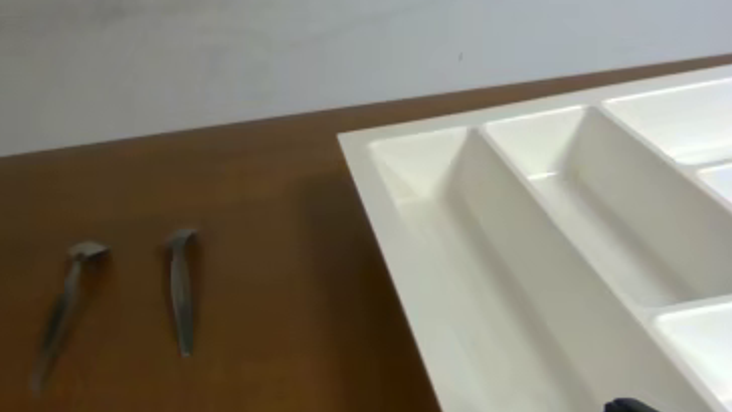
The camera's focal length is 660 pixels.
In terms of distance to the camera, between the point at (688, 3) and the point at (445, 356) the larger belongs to the point at (688, 3).
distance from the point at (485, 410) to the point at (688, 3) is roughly 51.8cm
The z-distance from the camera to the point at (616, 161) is 43.8cm.
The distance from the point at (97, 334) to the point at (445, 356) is 21.7cm.
